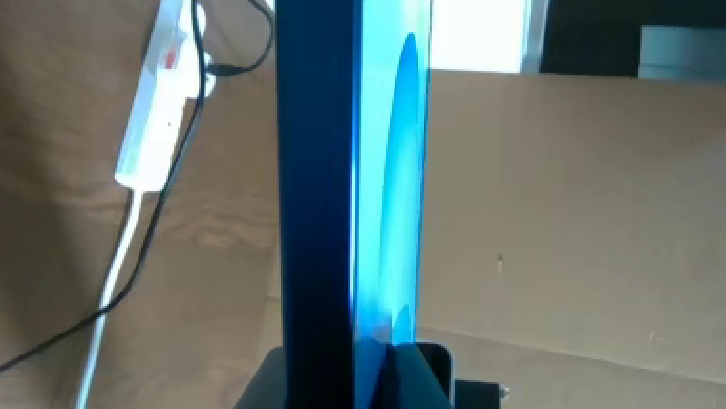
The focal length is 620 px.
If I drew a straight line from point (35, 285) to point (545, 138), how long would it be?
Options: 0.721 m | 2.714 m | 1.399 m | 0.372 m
0.721 m
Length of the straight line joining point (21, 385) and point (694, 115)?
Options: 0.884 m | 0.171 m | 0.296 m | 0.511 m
0.884 m
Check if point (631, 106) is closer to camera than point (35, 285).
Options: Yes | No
No
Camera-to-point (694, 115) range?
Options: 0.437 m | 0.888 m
0.888 m
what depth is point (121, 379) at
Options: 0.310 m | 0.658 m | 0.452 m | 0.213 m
0.658 m
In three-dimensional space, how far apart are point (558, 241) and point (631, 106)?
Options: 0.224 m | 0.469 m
0.224 m
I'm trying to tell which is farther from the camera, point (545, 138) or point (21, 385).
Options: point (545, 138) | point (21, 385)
point (545, 138)
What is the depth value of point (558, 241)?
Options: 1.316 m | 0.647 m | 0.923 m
0.923 m
